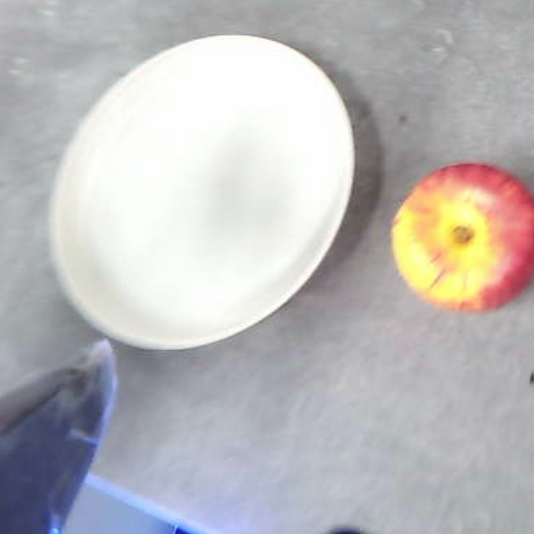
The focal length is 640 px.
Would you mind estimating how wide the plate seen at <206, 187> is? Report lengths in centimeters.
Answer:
20.4 centimeters
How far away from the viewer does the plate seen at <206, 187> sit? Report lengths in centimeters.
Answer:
41.1 centimeters
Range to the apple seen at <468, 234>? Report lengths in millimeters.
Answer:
287 millimeters
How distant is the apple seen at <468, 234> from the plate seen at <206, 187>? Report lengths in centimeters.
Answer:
19.2 centimeters
